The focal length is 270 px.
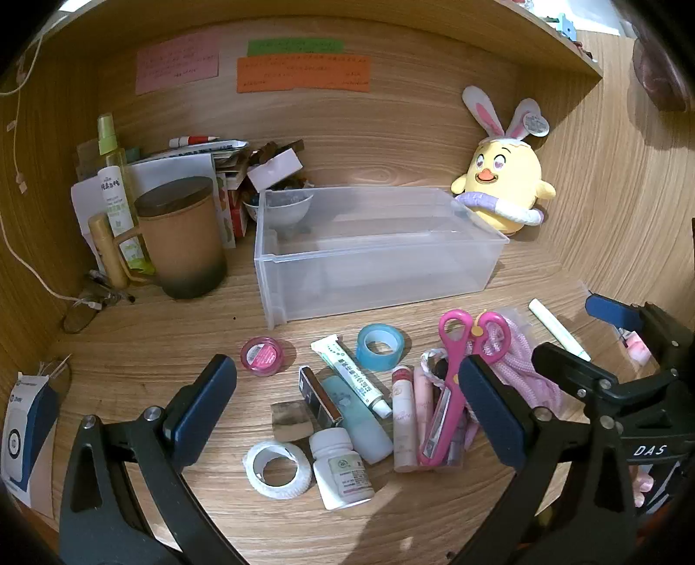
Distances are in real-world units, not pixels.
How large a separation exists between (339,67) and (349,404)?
19.10 inches

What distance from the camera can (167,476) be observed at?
0.040 m

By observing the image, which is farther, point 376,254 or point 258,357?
point 376,254

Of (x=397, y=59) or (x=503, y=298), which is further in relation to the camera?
(x=397, y=59)

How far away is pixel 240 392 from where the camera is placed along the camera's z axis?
181 millimetres

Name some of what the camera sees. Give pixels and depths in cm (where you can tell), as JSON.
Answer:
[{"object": "clear plastic bin", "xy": [374, 261]}, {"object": "spray bottle", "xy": [115, 183]}, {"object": "yellow plush chick", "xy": [504, 187], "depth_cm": 38.2}, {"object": "white pill bottle", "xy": [343, 470], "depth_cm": 12.0}, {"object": "pink round tin", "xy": [262, 357], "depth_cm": 19.9}]

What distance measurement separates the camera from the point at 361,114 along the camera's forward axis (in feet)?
1.380

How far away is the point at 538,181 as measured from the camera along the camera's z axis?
0.352 m

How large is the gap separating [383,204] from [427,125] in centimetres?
24.4

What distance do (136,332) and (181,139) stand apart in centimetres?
28.7

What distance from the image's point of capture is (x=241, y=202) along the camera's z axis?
13.96 inches

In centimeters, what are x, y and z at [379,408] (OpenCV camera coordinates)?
(2.3, 8.9, 17.1)

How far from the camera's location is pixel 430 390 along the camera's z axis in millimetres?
178

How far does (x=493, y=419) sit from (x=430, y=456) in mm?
86

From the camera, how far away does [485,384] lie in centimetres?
7.9

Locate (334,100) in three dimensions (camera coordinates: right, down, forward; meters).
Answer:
(-0.021, -0.313, 0.386)

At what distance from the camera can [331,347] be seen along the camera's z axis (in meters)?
0.210

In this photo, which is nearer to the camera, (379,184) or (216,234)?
(216,234)
